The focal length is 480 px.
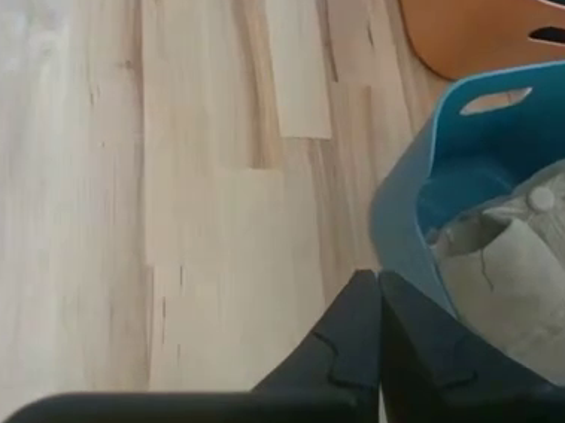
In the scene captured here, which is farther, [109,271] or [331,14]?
[331,14]

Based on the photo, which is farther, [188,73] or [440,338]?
[188,73]

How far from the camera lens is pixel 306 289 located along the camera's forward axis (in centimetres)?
32.1

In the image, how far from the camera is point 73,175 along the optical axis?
1.003ft

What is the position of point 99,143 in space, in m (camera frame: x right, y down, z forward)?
(-0.114, -0.043, 0.316)

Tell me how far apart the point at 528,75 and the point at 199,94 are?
8.61 inches

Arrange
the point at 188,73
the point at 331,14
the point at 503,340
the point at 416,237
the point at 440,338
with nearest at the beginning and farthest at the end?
the point at 440,338 < the point at 503,340 < the point at 416,237 < the point at 188,73 < the point at 331,14

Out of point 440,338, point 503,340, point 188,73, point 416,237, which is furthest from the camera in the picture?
point 188,73

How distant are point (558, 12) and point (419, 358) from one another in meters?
0.337

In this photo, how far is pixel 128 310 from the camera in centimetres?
28.8

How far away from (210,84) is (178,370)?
194 millimetres

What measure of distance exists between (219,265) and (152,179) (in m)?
0.070

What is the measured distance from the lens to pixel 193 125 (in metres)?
0.338

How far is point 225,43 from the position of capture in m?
0.368

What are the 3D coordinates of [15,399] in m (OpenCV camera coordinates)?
(-0.135, 0.096, 0.260)

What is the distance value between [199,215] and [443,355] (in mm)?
264

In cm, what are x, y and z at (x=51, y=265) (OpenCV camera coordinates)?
(-12.9, 3.1, 28.6)

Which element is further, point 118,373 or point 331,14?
point 331,14

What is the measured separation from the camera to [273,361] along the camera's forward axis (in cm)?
30.0

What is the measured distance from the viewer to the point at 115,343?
0.281 metres

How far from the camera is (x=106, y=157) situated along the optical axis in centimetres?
31.5

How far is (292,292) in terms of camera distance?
318 mm

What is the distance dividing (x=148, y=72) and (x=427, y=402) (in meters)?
0.322
